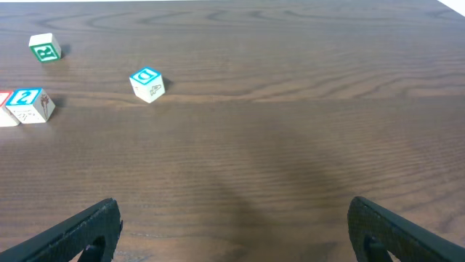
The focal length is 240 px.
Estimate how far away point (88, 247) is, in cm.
8.2
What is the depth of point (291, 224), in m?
0.212
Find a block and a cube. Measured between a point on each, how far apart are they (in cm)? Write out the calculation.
Block: pixel (30, 104), depth ~ 26.3 cm
Cube: pixel (146, 80), depth ~ 29.5 cm
Difference in the image plane ~ 12.5 cm
Depth difference = 29.5 - 26.3 = 3.2 cm
Distance = sqrt(difference in the image plane**2 + depth difference**2) = sqrt(12.5**2 + 3.2**2) = 12.9 cm
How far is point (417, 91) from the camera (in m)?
0.338
